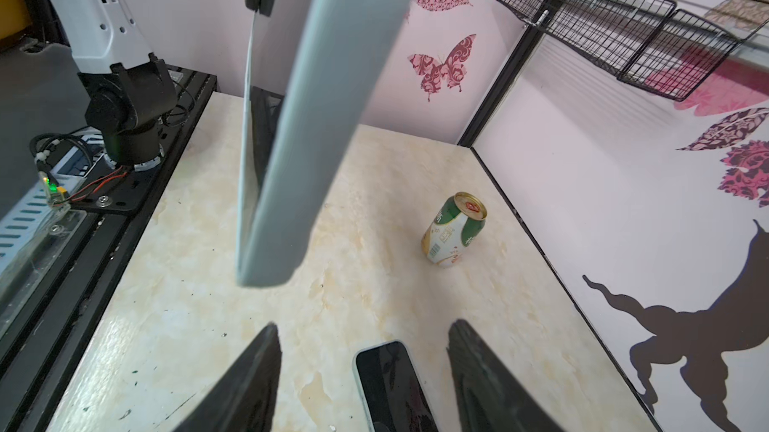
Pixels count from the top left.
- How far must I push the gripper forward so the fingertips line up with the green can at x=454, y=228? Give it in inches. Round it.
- 11 in
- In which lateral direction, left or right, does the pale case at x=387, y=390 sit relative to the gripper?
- right
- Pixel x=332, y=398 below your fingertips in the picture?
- yes
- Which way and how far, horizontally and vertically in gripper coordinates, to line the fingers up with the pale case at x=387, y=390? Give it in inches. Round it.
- right by 1 in, down by 10 in
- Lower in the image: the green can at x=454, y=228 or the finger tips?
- the finger tips
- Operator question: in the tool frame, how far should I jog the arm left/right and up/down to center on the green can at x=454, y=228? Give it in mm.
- right by 132 mm, down by 165 mm
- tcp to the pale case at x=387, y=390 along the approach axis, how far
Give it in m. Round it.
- 0.12 m
